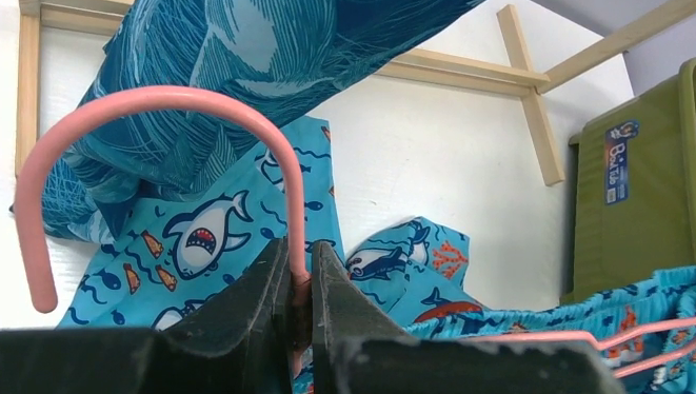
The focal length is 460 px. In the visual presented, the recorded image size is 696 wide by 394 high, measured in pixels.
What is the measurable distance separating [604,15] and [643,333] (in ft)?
2.483

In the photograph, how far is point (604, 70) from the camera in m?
0.828

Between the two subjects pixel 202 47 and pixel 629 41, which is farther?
pixel 629 41

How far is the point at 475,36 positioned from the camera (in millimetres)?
649

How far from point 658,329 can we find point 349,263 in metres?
0.233

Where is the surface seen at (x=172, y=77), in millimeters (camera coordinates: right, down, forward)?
(-49, -33, 125)

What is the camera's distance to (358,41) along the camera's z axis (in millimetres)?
117

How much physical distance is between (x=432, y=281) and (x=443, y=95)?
24.5 centimetres

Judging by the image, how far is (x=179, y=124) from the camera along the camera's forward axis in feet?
0.455

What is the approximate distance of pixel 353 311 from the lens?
0.086 m

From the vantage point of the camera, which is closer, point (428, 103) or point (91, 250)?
point (91, 250)

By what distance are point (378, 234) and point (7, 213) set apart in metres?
0.305

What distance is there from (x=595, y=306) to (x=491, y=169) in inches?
13.01

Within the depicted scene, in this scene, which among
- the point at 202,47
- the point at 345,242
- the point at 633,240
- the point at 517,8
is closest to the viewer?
the point at 202,47

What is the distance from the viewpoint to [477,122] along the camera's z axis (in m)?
0.592

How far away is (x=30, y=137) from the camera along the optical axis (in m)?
0.300

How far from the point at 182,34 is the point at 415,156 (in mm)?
417

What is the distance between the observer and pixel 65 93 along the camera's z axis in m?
0.337

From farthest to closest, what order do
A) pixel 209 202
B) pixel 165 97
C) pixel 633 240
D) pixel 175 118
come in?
pixel 633 240
pixel 209 202
pixel 175 118
pixel 165 97

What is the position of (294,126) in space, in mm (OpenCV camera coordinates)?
(-50, -65, 422)

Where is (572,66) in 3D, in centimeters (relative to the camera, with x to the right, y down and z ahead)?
(28.6, -16.6, 60.0)

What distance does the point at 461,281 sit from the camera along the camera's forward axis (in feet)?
1.589

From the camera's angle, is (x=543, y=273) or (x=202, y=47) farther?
(x=543, y=273)
